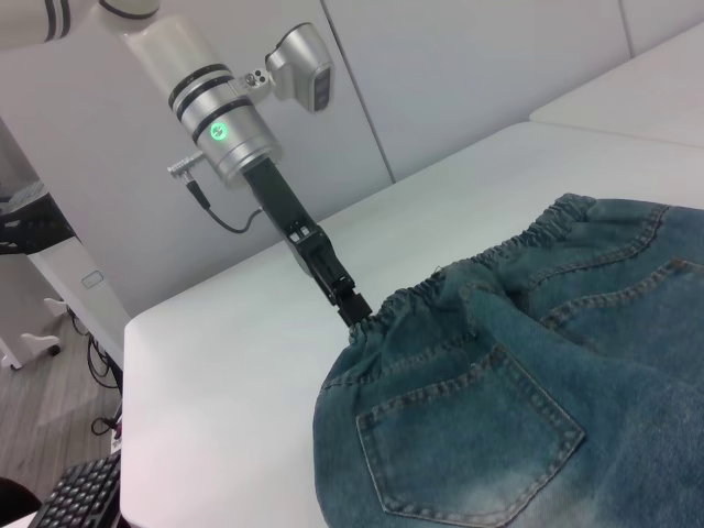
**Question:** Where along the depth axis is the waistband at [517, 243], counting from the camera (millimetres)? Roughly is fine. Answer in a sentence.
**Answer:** The waistband at [517, 243] appears at a camera distance of 595 millimetres.

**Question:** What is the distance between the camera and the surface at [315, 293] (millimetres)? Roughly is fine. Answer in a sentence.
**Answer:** The range from the camera to the surface at [315, 293] is 696 millimetres.

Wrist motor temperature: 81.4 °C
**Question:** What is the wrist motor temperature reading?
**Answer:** The wrist motor temperature reads 81.4 °C.

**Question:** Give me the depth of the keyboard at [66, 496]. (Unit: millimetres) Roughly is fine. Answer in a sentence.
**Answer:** Seen from the camera, the keyboard at [66, 496] lies at a depth of 557 millimetres.

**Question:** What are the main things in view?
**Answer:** Robot arm, denim garment, white table, keyboard, pale wall

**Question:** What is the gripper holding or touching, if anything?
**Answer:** The gripper is at the edge of the denim garment's elastic waistband and appears to be touching it.

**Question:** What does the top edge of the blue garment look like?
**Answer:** Gathered and ruffled

